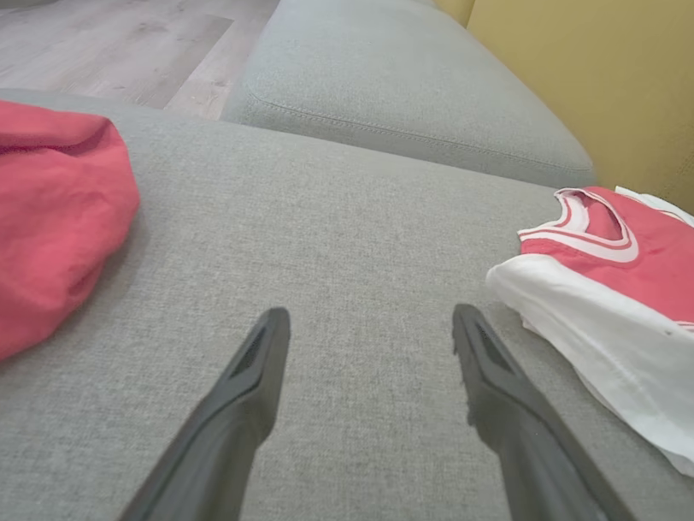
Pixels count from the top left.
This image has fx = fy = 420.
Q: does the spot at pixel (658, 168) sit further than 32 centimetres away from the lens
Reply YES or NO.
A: YES
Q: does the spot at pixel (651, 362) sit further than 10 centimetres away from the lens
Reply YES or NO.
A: YES
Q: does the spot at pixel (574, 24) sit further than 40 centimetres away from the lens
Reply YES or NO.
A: YES
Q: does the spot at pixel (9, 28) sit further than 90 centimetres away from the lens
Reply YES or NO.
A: YES
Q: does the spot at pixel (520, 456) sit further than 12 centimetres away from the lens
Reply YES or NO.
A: NO
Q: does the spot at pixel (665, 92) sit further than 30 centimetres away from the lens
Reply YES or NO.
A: YES
